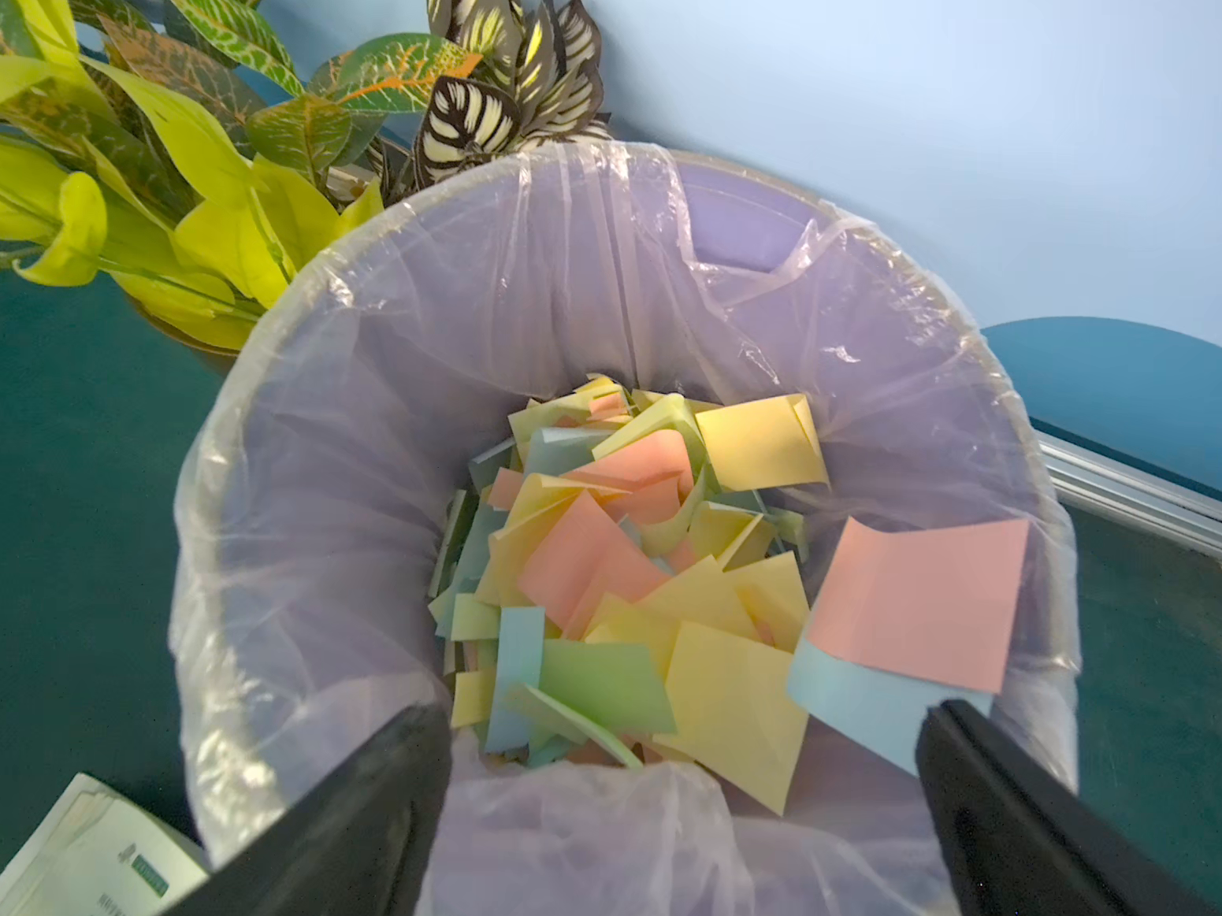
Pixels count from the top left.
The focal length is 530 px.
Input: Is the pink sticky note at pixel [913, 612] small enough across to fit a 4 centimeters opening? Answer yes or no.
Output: No.
